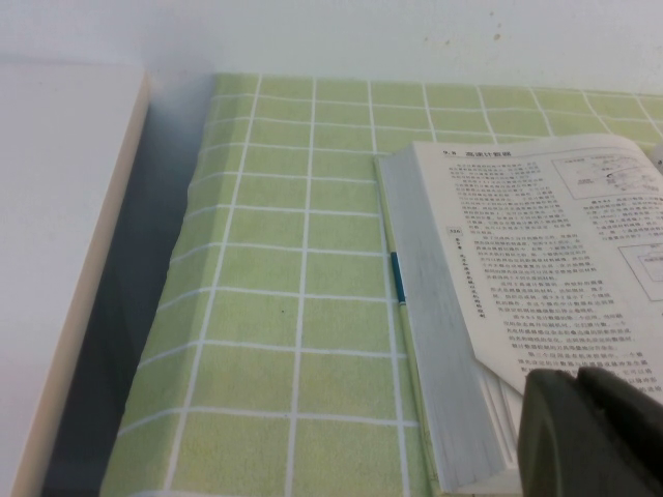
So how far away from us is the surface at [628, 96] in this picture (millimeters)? Approximately 573 millimeters.
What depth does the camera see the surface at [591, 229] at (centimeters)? Approximately 37.9 centimeters.
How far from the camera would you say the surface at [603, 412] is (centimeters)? Approximately 9.3 centimeters.
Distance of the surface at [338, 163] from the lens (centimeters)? Approximately 46.0 centimeters.
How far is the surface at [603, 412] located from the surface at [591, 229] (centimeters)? Approximately 31.3 centimeters.
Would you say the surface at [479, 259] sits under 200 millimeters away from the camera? No.
